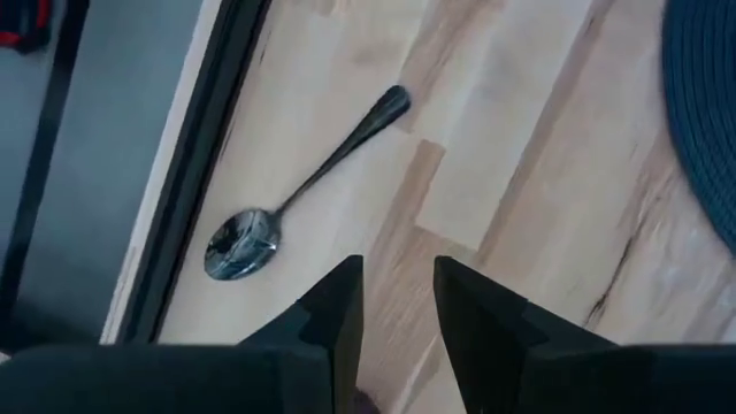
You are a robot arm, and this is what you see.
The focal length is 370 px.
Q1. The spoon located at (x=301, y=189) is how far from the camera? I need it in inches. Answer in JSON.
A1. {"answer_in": 9.3}

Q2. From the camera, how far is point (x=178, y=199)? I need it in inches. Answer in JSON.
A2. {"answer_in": 9.2}

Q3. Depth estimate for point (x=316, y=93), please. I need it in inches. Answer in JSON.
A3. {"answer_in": 9.0}

